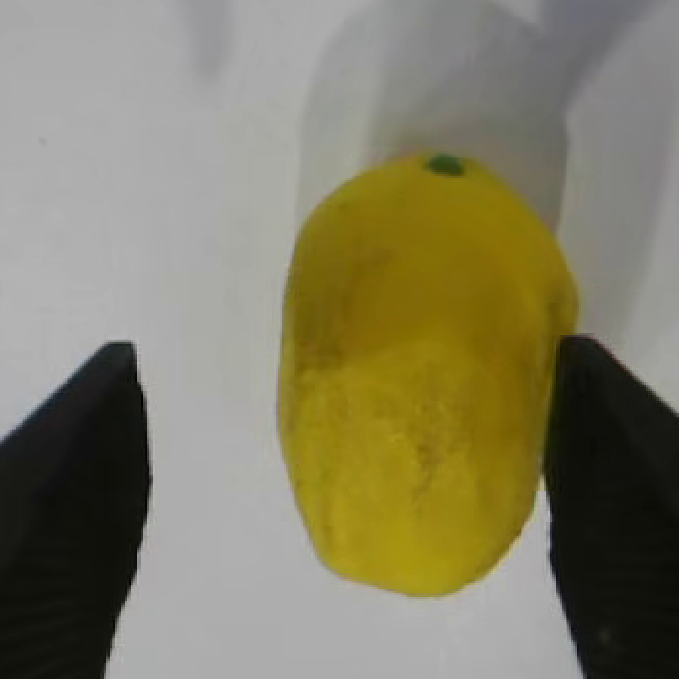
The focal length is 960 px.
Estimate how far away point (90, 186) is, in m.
0.17
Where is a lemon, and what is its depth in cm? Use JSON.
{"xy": [429, 300], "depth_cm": 12.7}
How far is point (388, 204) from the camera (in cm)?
13.5
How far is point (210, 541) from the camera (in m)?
0.20
